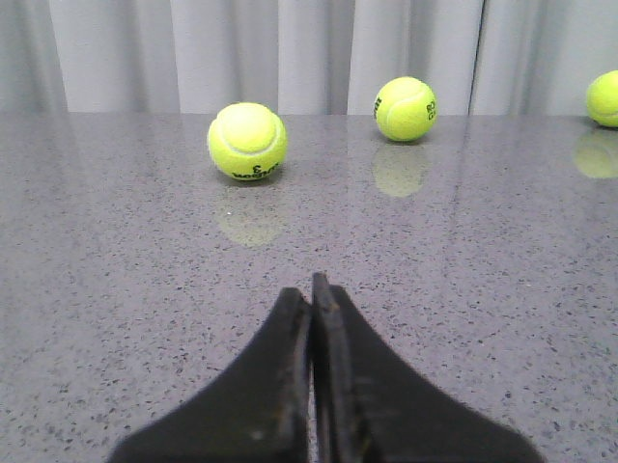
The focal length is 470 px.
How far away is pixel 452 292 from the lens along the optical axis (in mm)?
263

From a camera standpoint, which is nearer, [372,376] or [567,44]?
[372,376]

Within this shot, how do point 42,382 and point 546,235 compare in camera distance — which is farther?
point 546,235

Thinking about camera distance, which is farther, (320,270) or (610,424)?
(320,270)

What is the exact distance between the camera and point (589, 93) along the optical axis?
22.28 inches

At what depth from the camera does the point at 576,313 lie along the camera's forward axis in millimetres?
245

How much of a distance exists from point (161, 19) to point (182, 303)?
473 millimetres

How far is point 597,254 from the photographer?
11.81 inches

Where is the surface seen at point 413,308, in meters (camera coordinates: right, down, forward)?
(0.055, 0.052, 0.250)

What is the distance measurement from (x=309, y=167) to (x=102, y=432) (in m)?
0.310

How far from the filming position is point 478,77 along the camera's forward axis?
0.624 metres

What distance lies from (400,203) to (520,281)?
0.122m

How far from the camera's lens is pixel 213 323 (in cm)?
24.0

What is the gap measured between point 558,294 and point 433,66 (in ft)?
1.428

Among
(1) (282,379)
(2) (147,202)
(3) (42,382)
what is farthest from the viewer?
(2) (147,202)

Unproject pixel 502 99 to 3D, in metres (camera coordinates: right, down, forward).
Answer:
(0.256, -0.146, 0.633)

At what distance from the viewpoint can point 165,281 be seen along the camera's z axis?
0.276 m

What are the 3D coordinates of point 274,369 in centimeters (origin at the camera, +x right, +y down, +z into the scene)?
(-0.6, 2.7, 8.0)

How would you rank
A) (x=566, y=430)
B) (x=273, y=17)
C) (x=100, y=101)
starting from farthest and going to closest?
(x=100, y=101) → (x=273, y=17) → (x=566, y=430)

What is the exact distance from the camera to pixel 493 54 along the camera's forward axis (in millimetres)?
607

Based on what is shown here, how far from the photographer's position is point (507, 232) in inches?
12.89

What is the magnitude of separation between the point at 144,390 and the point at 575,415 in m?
0.175

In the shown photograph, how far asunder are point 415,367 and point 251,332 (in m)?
0.080
